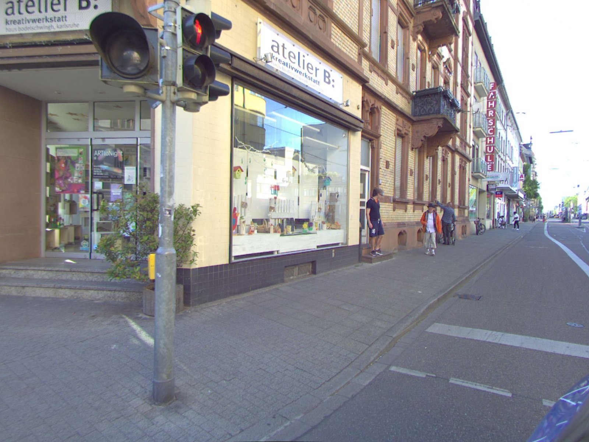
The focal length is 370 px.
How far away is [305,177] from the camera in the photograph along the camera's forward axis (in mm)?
8493

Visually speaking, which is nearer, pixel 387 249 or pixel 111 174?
pixel 111 174

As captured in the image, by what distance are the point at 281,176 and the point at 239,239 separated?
236cm

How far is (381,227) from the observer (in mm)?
9872

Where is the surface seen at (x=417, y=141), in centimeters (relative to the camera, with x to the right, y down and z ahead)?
(442, -274, 1337)

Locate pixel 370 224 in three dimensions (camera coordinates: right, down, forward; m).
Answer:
(1.97, 0.08, 9.59)

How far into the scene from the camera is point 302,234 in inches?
285

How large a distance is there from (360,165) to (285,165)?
2.43 metres

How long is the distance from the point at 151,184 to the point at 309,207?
438 cm

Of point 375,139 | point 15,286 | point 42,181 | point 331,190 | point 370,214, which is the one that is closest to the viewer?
point 15,286

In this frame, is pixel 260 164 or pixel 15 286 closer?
pixel 15 286

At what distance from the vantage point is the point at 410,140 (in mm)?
13195

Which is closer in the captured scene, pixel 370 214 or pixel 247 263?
pixel 247 263

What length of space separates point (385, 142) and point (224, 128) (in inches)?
279

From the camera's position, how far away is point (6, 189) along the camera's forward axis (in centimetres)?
577

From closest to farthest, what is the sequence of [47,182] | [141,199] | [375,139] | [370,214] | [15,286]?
[141,199]
[15,286]
[47,182]
[370,214]
[375,139]

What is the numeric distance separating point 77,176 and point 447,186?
55.4 feet

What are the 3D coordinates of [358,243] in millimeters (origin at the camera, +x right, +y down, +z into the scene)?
(1606, 546, 9332)

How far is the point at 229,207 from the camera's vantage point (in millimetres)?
6212

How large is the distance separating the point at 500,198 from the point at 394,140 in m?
30.8

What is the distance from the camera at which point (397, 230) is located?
39.6ft

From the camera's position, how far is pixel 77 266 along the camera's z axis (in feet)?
18.0

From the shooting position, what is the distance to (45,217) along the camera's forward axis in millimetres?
6550
